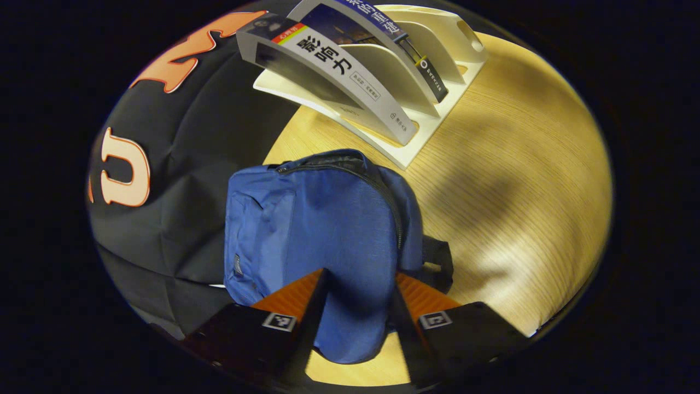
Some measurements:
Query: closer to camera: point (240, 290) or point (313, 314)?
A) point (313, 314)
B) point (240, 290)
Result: A) point (313, 314)
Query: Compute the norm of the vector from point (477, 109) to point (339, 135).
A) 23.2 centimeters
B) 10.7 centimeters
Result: A) 23.2 centimeters
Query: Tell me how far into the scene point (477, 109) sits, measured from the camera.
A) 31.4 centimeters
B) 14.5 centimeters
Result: B) 14.5 centimeters
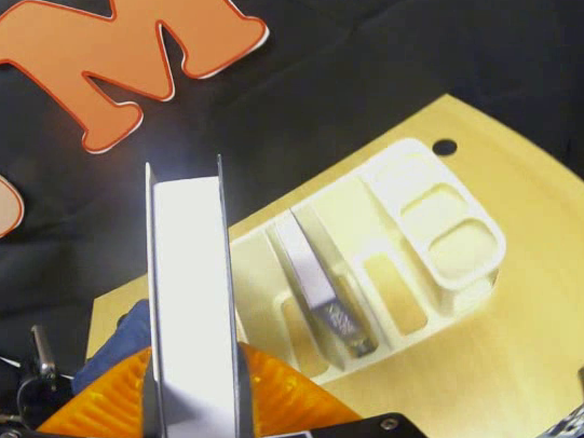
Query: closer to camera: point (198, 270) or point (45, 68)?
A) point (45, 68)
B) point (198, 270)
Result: B) point (198, 270)
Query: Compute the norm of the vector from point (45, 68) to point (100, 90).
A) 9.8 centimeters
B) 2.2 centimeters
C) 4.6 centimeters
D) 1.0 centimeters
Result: A) 9.8 centimeters
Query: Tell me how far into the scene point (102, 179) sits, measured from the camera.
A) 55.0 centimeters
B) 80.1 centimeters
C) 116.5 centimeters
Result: A) 55.0 centimeters
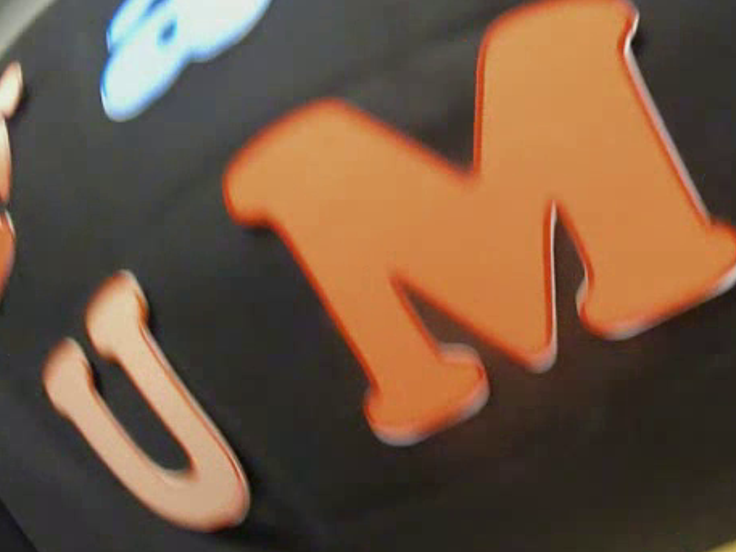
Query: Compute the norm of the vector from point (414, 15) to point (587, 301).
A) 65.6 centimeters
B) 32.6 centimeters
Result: B) 32.6 centimeters
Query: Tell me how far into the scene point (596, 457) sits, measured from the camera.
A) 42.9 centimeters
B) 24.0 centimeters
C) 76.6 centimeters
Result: A) 42.9 centimeters
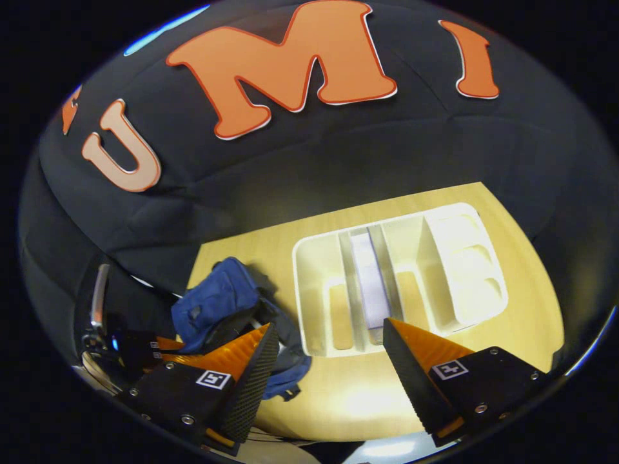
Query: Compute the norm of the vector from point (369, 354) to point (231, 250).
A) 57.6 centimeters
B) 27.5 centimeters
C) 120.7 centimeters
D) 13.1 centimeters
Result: A) 57.6 centimeters
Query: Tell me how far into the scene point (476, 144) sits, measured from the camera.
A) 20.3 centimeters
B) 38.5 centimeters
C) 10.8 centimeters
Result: B) 38.5 centimeters
